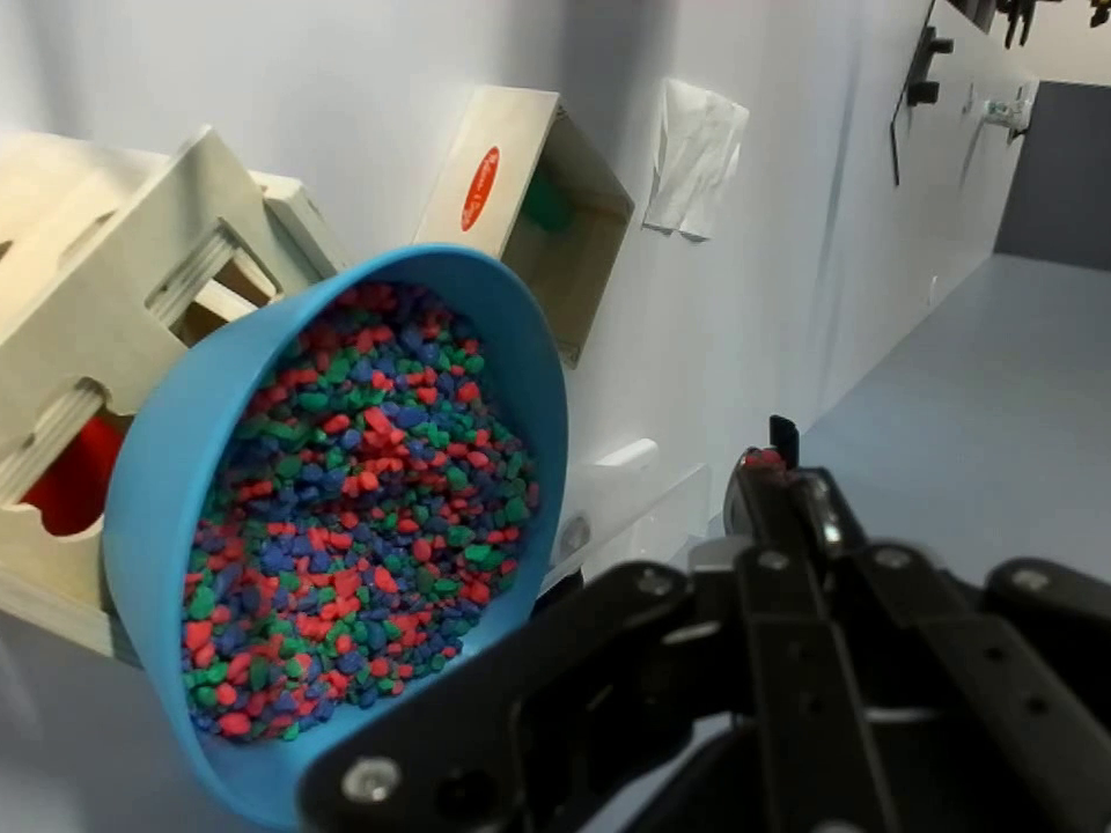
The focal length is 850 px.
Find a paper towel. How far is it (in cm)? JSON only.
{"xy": [697, 163], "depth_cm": 81.7}
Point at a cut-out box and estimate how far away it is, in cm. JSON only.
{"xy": [43, 370], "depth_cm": 21.5}
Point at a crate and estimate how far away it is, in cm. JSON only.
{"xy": [516, 128], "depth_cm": 49.9}
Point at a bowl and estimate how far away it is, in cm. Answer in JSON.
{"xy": [160, 463], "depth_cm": 19.6}
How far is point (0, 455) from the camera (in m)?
0.21
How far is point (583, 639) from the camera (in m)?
0.11
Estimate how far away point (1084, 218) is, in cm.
343.5
